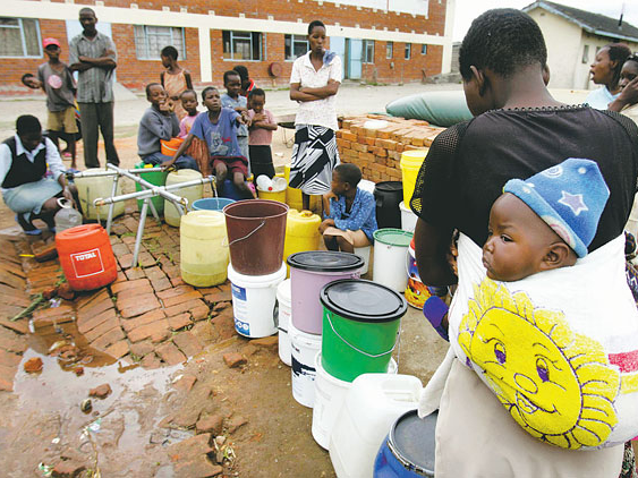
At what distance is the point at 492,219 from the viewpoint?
1.01 metres

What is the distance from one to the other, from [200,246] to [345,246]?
128 cm

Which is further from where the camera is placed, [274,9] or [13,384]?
[274,9]

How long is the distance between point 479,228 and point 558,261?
0.81ft

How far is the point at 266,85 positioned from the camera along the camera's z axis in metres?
22.4

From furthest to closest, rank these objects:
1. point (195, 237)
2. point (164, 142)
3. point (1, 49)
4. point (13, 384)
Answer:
point (1, 49) > point (164, 142) > point (195, 237) > point (13, 384)

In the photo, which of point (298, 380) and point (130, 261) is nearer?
point (298, 380)

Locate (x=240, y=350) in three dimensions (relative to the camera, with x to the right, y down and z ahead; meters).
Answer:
(-0.57, 0.81, 3.24)

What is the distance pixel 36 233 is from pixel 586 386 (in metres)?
5.69

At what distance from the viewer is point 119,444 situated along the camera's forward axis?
2463 millimetres

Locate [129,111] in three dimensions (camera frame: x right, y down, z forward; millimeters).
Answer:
(-6029, -4062, 14282)

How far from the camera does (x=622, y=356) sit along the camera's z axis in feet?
3.01

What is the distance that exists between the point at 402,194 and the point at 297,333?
2386mm

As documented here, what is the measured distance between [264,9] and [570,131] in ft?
75.8

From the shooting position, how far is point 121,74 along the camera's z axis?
61.7 feet

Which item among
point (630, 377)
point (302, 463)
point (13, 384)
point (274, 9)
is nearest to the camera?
point (630, 377)

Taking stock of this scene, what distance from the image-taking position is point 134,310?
3.74 metres

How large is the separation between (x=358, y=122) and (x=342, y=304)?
14.1 ft

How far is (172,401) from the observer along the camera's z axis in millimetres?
2787

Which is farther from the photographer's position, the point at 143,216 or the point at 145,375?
the point at 143,216

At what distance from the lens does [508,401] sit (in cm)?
101

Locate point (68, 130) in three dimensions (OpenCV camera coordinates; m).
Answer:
(-3.98, -1.72, 7.13)

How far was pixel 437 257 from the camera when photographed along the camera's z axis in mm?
1418
